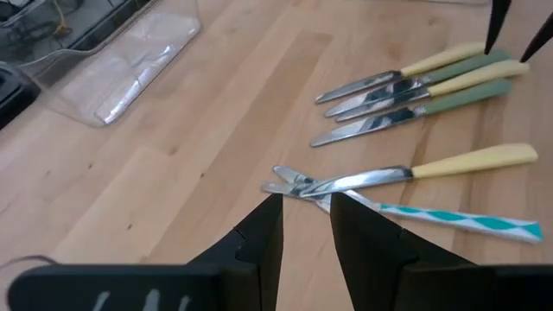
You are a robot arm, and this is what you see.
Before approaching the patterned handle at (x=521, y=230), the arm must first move 0.184 m to the right and 0.075 m down.
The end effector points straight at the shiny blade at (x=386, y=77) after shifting 0.117 m to the right and 0.032 m up.
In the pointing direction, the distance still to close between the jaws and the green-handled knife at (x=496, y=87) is 0.209 m.
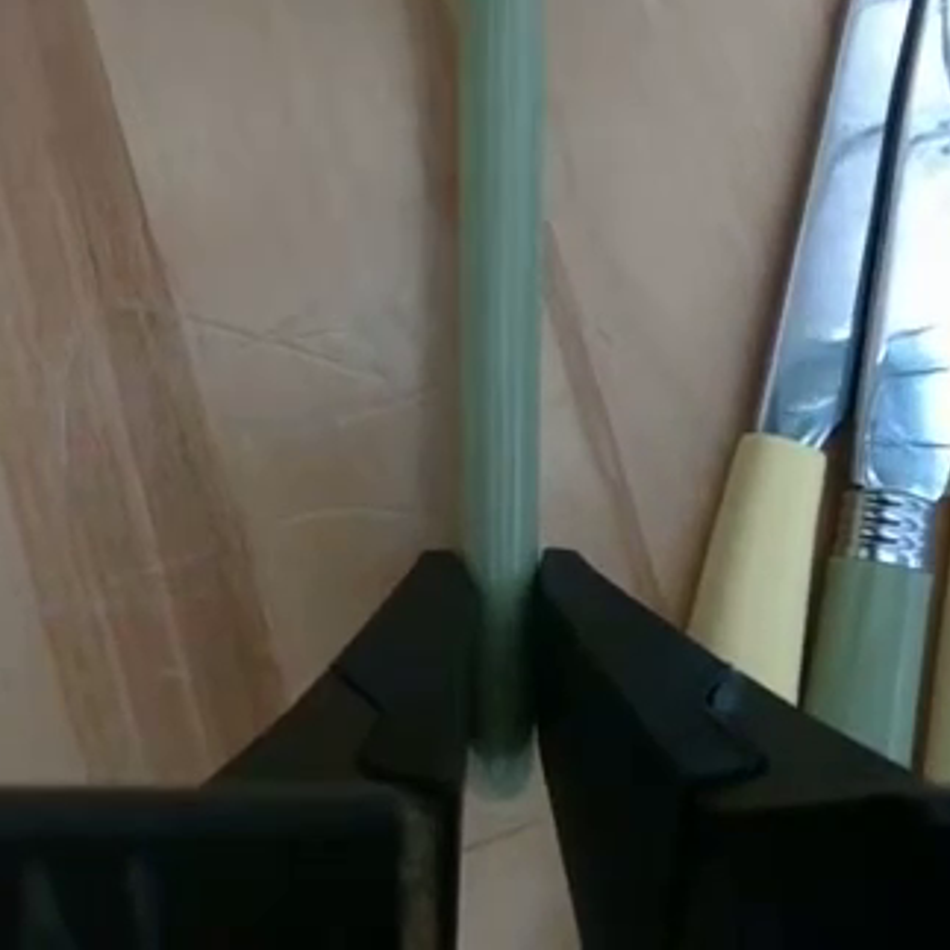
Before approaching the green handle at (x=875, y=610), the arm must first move 0.042 m to the right and 0.001 m down.
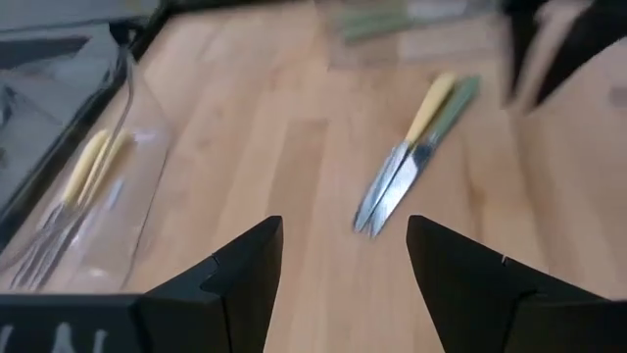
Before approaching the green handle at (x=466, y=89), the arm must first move 0.155 m to the right and 0.029 m up.
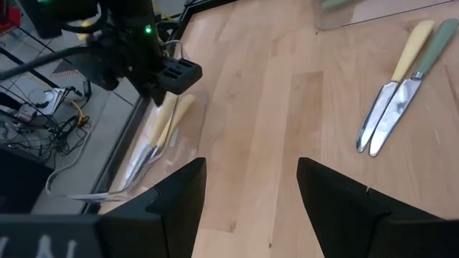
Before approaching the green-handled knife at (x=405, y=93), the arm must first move 0.204 m to the right and 0.002 m up.
